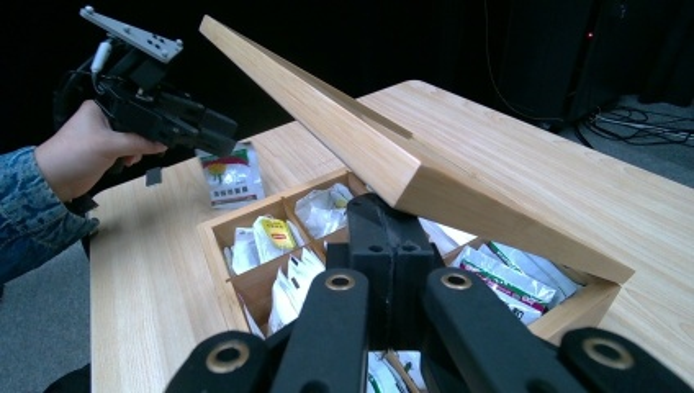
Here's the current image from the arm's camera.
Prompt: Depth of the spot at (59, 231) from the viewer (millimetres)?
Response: 362 mm

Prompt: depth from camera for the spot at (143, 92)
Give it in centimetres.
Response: 35.8 cm

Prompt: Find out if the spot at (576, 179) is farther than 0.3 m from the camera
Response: Yes

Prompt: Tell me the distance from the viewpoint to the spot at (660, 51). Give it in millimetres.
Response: 1803 mm

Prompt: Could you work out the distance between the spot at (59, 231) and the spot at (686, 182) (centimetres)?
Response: 190.9 cm

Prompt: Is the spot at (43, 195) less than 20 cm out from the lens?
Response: No

